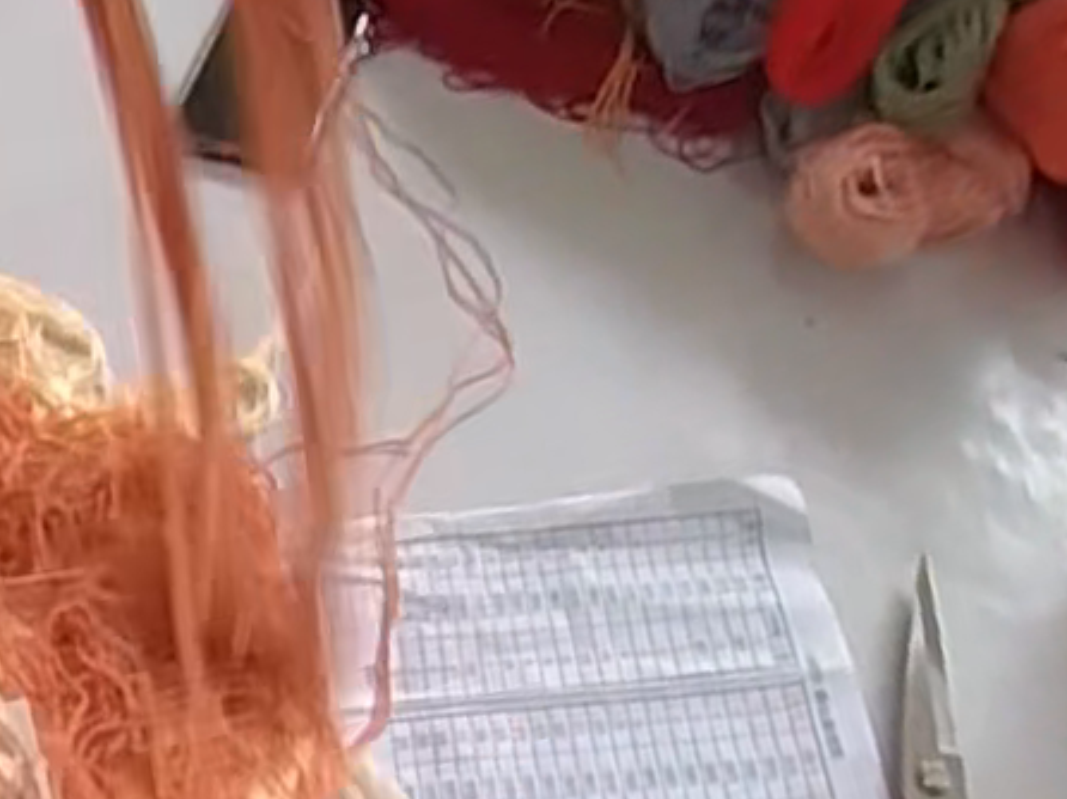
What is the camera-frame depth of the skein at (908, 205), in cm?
66.8
